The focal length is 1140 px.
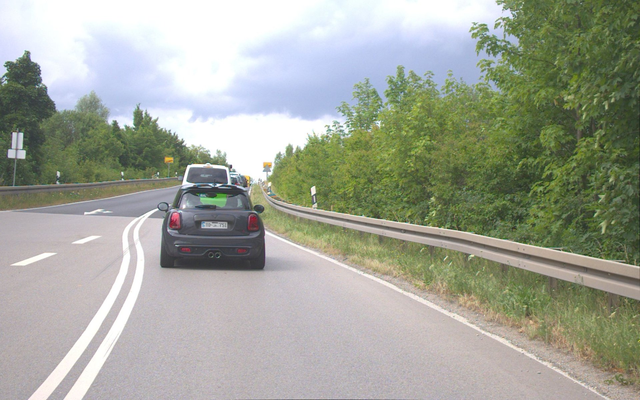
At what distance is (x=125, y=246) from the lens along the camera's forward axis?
23669mm

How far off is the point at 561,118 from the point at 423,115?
6.88 meters

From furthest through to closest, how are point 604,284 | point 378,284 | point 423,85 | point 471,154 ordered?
point 423,85 > point 471,154 > point 378,284 > point 604,284

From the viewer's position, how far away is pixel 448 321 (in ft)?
41.1

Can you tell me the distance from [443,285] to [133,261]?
6471 mm

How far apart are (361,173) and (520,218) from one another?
47.9 ft

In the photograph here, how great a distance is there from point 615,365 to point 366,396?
2146 millimetres

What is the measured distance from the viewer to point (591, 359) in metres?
9.58

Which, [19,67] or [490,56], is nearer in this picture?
[490,56]

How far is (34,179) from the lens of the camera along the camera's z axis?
51.7 m

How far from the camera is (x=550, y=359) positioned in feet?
32.0

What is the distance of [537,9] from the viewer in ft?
62.3

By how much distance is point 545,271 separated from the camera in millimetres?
13013

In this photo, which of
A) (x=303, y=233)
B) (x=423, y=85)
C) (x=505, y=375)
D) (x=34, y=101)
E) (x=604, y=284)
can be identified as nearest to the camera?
(x=505, y=375)

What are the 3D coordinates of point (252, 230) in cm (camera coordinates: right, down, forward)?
(-104, 55, 1828)

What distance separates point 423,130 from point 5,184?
21634 mm

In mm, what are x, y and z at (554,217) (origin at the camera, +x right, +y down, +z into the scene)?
(3823, 351, 18450)

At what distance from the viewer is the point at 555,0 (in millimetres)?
17880

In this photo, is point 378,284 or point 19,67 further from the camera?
point 19,67

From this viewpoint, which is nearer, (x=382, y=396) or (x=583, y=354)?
(x=382, y=396)

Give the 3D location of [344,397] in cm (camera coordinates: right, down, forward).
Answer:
(18, 140, 801)

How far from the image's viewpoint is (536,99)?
65.7 feet

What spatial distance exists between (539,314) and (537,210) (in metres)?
7.88
